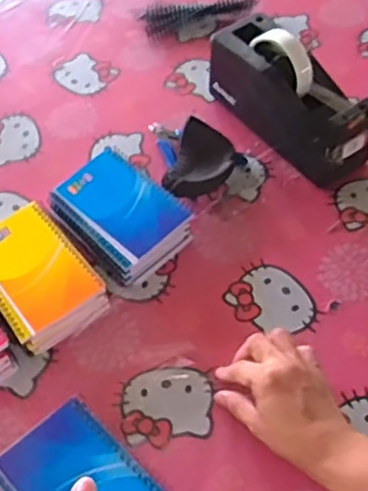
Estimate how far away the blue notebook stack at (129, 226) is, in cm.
66.5
